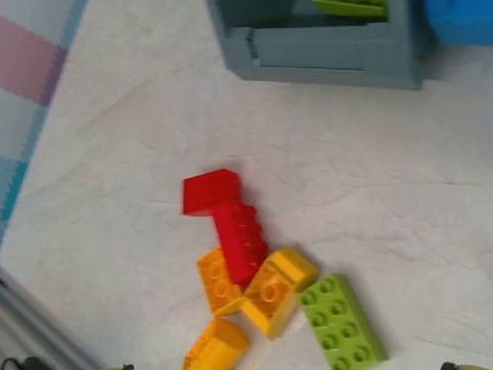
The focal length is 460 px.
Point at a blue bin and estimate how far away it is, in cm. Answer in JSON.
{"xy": [478, 2], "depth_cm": 24.1}
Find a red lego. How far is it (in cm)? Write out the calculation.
Location: (216, 187)
Edge pixels: (182, 201), (240, 184)
Size in pixels = sqrt((240 - 182)^2 + (201 - 184)^2) = 60 px
Actual size: about 5.3 cm
Depth = focal length * actual size / size in pixels = 460 * 5.3 / 60 = 40.6 cm
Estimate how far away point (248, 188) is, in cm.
38.0
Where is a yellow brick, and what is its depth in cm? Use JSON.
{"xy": [216, 353], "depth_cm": 32.7}
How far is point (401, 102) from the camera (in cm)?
31.6
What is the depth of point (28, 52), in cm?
61.5
